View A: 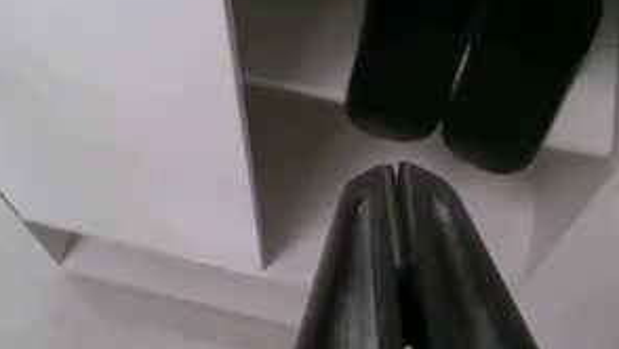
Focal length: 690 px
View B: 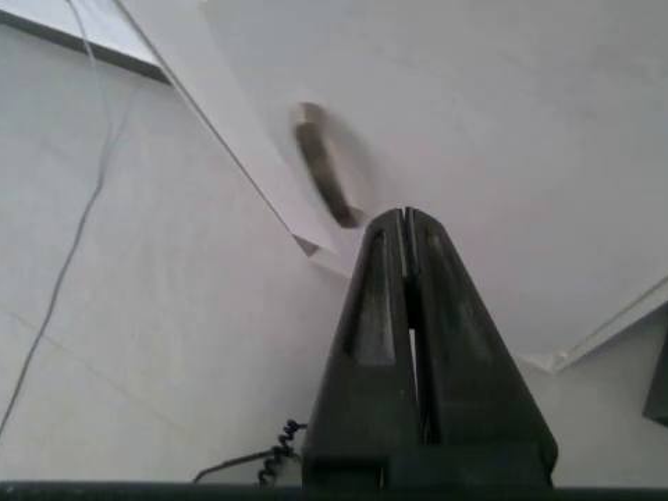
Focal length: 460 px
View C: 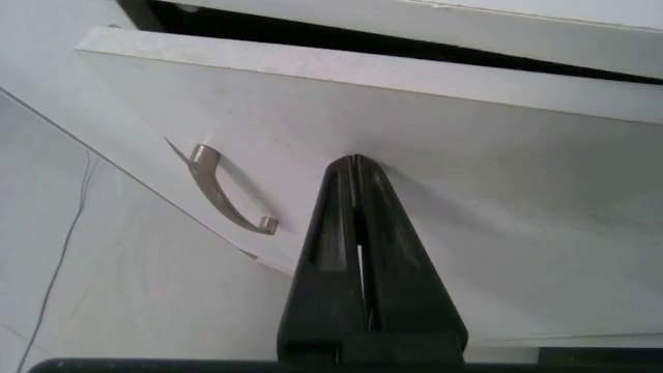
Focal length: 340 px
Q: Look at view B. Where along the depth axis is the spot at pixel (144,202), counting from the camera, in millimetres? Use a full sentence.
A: The distance between the lens and the spot at pixel (144,202) is 1130 millimetres.
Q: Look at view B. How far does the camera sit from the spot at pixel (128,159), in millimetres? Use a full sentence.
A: From the lens, the spot at pixel (128,159) is about 1190 millimetres away.
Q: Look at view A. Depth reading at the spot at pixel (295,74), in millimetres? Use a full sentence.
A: The range from the camera to the spot at pixel (295,74) is 513 millimetres.
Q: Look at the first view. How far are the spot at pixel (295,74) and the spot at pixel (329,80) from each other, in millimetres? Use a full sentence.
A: The vector from the spot at pixel (295,74) to the spot at pixel (329,80) has a length of 26 millimetres.
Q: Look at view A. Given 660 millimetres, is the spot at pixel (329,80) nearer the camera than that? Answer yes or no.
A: yes
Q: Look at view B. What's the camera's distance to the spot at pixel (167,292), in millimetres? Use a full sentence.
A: The camera is separated from the spot at pixel (167,292) by 1017 millimetres.
